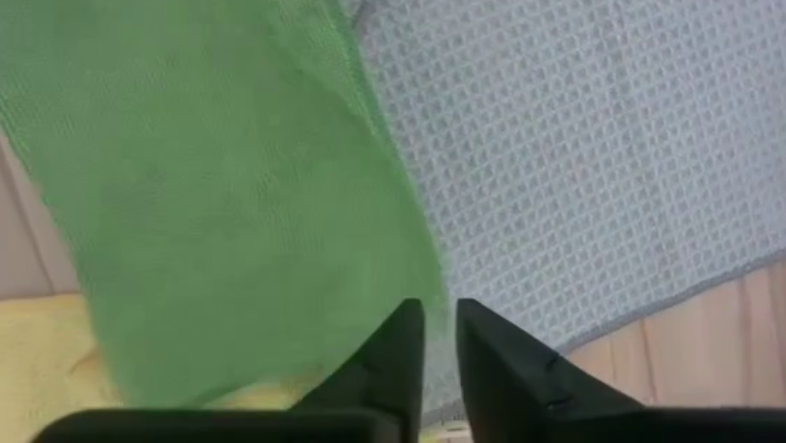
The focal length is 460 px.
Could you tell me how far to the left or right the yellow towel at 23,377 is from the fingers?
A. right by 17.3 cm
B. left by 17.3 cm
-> B
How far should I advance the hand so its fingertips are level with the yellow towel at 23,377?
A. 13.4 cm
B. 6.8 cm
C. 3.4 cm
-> B
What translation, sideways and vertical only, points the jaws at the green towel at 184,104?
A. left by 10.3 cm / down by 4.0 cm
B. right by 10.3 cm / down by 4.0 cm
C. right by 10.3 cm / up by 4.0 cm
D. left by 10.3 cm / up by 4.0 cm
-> D
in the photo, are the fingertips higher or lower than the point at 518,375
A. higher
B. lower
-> A
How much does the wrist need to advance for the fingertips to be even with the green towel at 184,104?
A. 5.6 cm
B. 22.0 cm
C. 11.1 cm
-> C
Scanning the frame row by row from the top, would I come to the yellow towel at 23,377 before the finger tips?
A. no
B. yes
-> A
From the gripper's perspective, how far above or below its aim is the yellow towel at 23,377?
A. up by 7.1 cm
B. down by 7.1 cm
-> B
